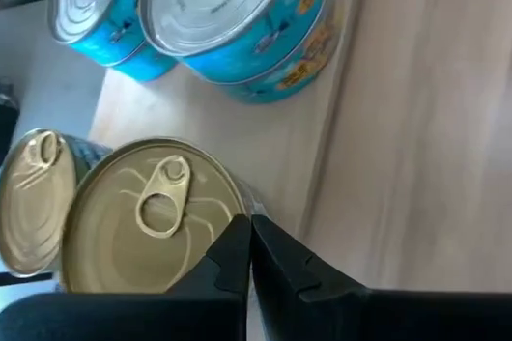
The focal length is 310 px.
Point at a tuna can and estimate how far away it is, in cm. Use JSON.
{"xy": [52, 157], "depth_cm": 18.1}
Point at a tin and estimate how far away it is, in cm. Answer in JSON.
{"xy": [231, 38], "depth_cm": 12.3}
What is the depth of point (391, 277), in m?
0.173
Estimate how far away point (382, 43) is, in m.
0.195
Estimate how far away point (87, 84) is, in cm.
193.2
